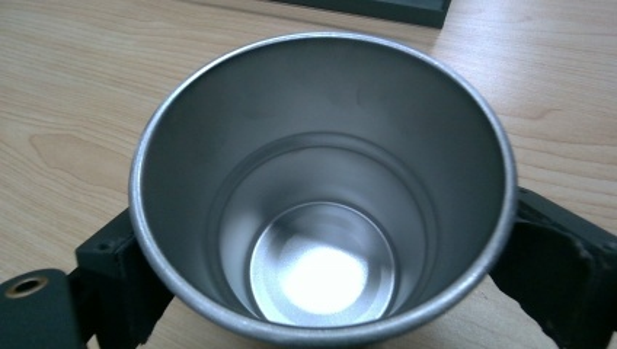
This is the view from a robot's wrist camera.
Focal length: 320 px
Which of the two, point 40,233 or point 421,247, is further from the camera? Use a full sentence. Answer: Comparing point 421,247 and point 40,233, the more distant object is point 40,233.
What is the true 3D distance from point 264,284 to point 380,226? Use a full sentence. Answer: The estimated distance from point 380,226 to point 264,284 is 5 cm.
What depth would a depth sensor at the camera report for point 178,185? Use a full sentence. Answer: The depth of point 178,185 is 8 cm.
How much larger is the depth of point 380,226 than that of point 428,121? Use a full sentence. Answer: Compared with point 428,121, point 380,226 is farther from the lens by 3 cm.
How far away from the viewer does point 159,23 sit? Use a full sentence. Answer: Point 159,23 has a depth from the camera of 26 cm.
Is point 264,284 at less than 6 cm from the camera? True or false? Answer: False
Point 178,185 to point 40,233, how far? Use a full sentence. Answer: Point 40,233 lies at a distance from point 178,185 of about 13 cm.
